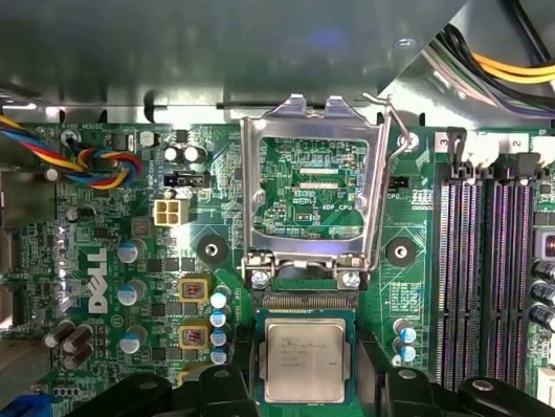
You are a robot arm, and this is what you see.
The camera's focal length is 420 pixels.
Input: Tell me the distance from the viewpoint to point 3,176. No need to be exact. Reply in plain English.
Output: The range from the camera to point 3,176 is 5 inches.
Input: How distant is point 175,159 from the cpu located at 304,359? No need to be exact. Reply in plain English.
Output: The 3D distance between the cpu located at 304,359 and point 175,159 comes to 3 inches.
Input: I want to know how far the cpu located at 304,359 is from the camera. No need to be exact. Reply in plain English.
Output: The depth of the cpu located at 304,359 is 6 inches.
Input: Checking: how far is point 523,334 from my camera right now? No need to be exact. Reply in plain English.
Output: The camera sees point 523,334 at a depth of 6 inches.
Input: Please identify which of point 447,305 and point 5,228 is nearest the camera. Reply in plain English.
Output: When point 447,305 and point 5,228 are compared by distance to the camera, the closer is point 5,228.
